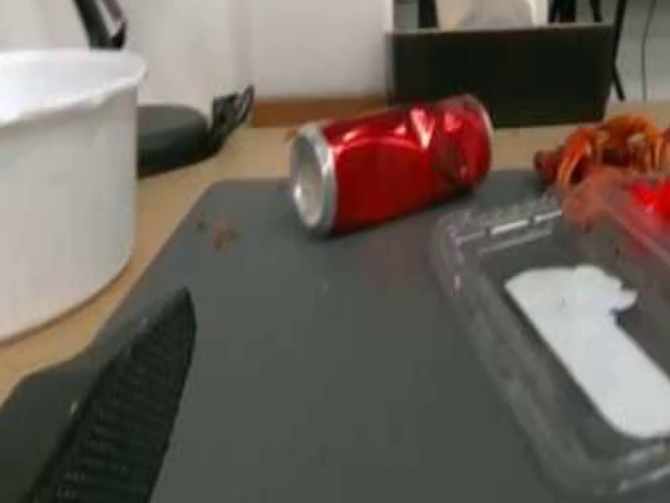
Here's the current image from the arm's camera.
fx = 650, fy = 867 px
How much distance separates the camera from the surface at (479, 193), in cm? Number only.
48.4
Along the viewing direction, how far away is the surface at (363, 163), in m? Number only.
0.420
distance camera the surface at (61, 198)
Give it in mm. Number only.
342
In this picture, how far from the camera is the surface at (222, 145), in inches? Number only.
26.0
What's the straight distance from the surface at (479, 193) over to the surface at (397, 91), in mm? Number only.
189
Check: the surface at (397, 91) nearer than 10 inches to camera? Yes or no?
no
